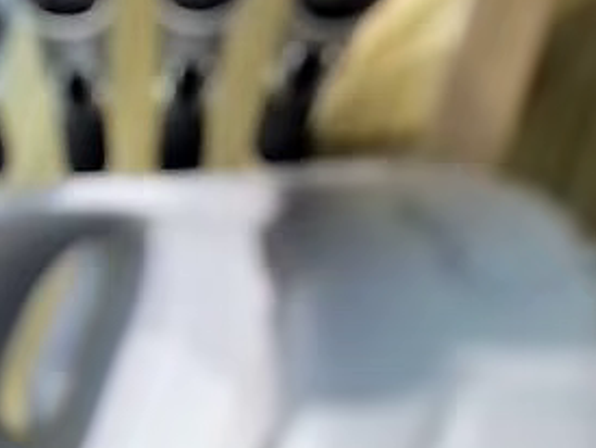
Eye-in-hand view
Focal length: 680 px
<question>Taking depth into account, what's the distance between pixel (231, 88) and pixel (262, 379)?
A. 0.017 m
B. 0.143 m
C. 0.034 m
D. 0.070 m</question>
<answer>D.</answer>
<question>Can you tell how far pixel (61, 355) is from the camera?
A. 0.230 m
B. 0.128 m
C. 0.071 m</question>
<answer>B.</answer>
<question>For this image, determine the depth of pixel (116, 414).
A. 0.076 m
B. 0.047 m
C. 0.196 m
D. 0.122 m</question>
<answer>D.</answer>
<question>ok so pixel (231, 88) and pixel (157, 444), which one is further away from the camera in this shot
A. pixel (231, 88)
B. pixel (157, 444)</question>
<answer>A.</answer>
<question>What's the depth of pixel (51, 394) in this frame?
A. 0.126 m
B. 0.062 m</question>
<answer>A.</answer>
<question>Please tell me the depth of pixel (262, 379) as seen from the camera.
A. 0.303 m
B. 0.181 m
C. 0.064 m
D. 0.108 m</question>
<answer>D.</answer>
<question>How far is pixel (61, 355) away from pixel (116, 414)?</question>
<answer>0.017 m</answer>
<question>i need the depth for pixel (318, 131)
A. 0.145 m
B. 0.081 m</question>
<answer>A.</answer>
